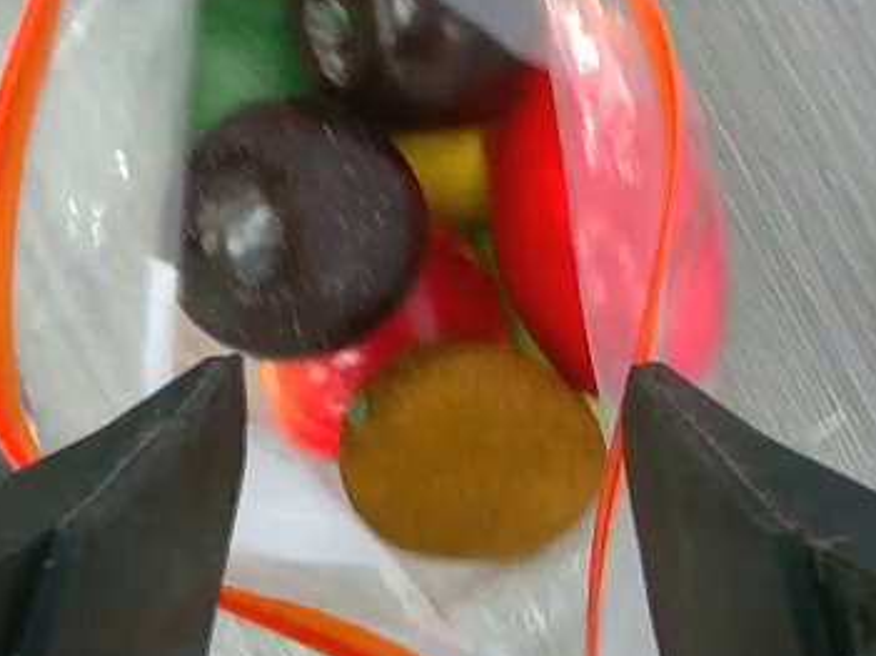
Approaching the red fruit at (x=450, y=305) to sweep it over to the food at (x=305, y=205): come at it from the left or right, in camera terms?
Right.
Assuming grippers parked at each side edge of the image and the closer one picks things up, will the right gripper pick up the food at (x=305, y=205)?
No.
